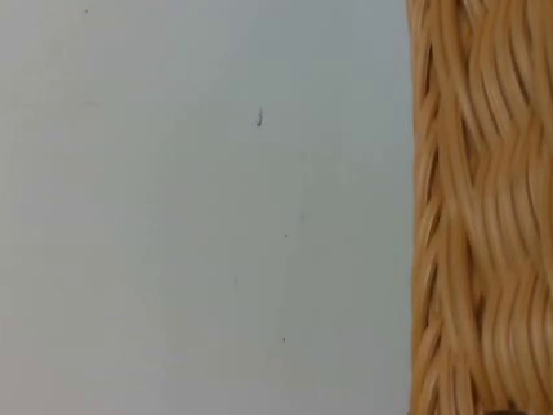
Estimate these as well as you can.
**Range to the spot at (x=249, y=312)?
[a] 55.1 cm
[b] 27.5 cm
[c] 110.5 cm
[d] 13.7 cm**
b

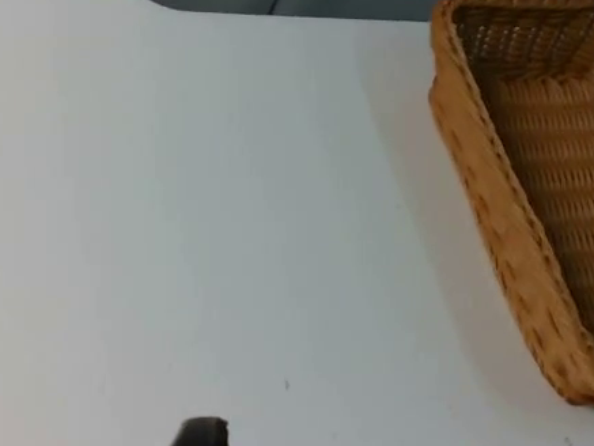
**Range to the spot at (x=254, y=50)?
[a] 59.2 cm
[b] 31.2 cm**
a

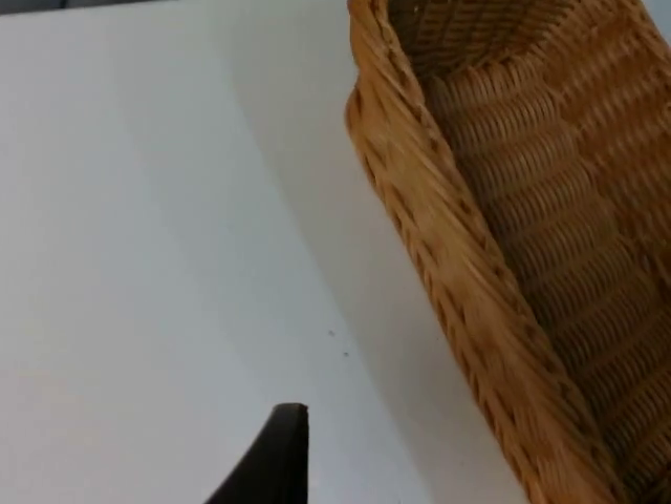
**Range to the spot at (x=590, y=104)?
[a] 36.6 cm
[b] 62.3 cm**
a

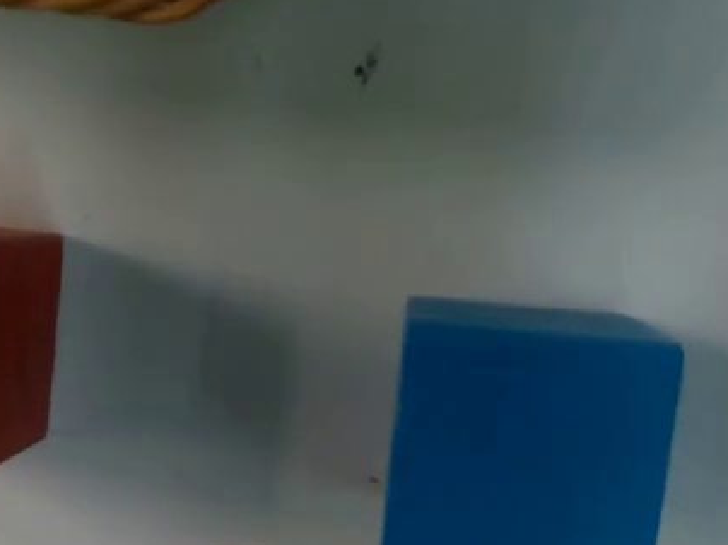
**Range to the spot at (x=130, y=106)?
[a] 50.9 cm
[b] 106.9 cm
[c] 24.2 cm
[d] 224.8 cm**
c

